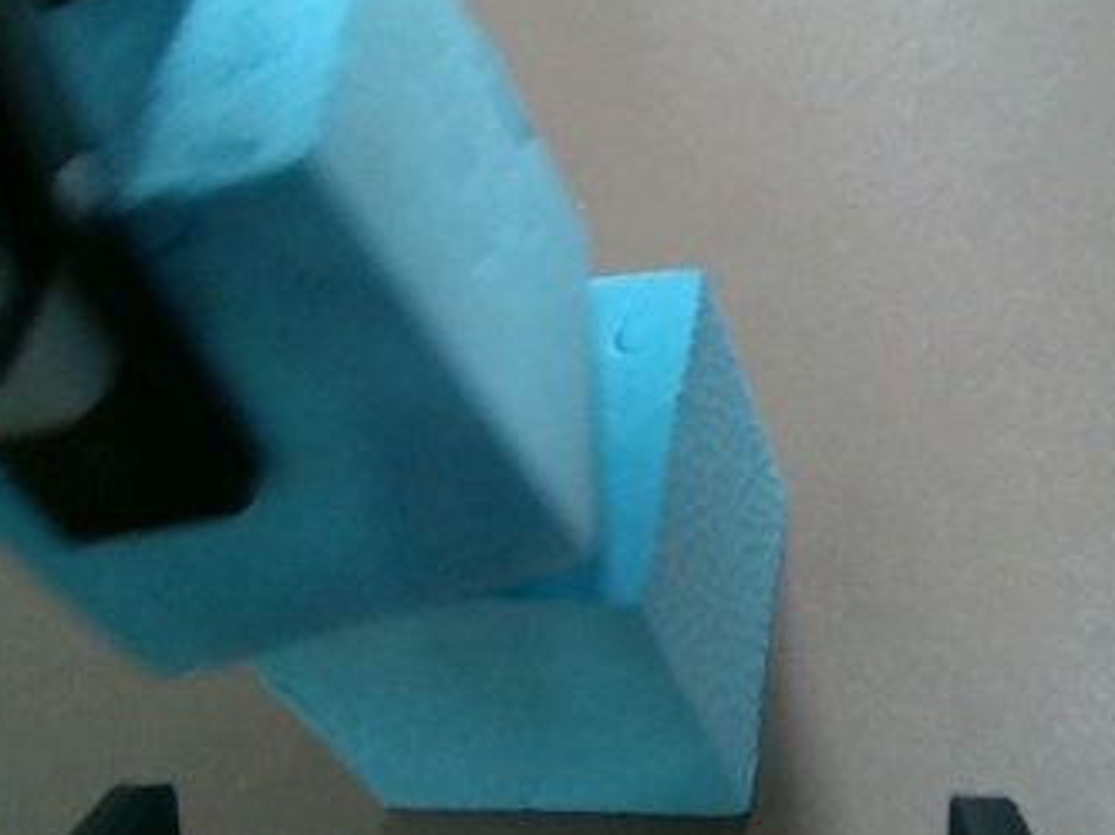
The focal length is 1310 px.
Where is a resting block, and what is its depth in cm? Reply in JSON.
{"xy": [597, 688], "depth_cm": 17.2}
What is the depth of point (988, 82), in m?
0.29
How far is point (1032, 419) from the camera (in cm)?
23.0
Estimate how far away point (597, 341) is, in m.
0.19
